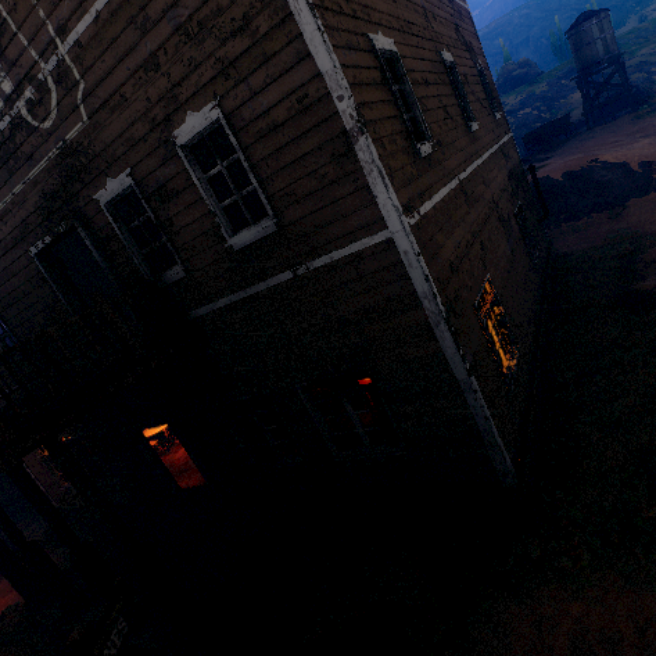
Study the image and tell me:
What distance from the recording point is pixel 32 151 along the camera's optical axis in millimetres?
7473

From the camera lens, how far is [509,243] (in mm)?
9991

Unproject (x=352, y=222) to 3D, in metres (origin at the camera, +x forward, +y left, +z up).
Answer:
(5.48, -0.34, 1.31)

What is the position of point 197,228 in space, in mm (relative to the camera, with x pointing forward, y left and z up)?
(6647, 1880, 1470)

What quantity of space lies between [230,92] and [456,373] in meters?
4.51

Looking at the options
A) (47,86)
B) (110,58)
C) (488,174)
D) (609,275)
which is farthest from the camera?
(609,275)

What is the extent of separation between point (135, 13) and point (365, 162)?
11.2 feet

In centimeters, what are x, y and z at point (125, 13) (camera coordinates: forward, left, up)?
(561, 246, 388)

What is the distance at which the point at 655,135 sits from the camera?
21764 millimetres

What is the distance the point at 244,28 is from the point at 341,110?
1443 millimetres

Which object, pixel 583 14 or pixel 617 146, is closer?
pixel 617 146

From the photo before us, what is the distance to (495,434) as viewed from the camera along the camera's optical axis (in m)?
5.98

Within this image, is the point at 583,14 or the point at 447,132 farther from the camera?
the point at 583,14

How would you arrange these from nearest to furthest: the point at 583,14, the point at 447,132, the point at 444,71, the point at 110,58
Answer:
1. the point at 110,58
2. the point at 447,132
3. the point at 444,71
4. the point at 583,14

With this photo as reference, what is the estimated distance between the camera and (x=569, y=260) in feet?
51.6

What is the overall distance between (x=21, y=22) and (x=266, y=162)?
4146 mm

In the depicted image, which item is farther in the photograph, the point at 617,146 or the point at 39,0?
the point at 617,146

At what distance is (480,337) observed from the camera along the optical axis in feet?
21.5

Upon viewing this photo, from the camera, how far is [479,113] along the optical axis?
10.9 m

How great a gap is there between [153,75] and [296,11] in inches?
87.9

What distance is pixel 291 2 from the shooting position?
4651 millimetres

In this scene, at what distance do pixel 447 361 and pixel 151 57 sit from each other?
540 centimetres

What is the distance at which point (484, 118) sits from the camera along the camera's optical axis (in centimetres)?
1132
